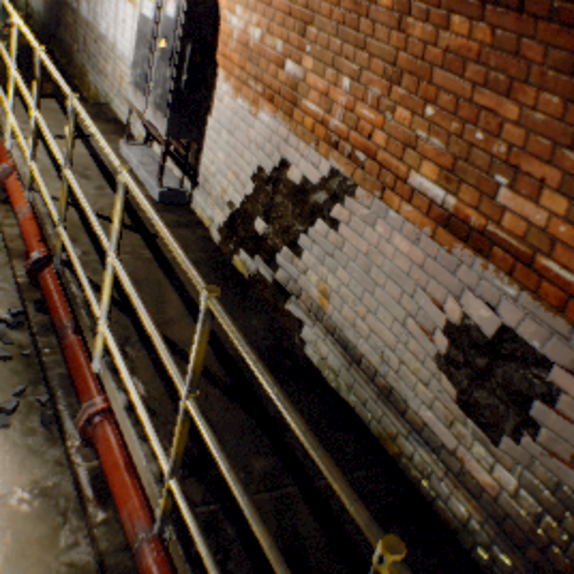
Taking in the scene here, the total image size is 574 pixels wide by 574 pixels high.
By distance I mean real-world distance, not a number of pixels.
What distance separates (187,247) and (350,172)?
2017 millimetres

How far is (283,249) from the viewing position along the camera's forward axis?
4.93 metres

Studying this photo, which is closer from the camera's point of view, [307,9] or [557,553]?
[557,553]

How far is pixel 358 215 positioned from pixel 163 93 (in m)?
2.80

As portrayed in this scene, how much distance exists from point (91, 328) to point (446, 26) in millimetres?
2809

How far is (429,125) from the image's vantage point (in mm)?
3523

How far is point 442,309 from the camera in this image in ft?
11.7

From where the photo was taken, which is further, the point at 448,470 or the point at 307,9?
the point at 307,9

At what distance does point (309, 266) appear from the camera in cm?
466

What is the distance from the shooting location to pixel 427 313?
366 centimetres

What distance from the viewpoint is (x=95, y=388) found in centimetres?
467

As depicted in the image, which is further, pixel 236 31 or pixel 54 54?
pixel 54 54

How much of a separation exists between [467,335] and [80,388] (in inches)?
107

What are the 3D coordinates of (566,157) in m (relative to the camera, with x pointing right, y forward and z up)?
(1.15, 2.81, 0.54)

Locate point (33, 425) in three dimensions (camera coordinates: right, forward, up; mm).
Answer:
(-1828, 4971, -976)

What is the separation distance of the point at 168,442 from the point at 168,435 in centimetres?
5

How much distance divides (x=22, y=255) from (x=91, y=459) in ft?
9.19

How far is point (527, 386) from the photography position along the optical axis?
3059mm

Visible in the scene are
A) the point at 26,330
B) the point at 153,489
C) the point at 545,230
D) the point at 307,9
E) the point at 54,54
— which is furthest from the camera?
the point at 54,54

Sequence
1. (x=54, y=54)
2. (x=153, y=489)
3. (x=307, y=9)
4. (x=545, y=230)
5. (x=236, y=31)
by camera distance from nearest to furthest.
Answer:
(x=545, y=230)
(x=153, y=489)
(x=307, y=9)
(x=236, y=31)
(x=54, y=54)

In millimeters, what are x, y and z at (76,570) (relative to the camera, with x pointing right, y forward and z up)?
(-1229, 4077, -1630)

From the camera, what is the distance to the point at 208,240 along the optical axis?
5.94 meters

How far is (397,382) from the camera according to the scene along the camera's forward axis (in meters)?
3.96
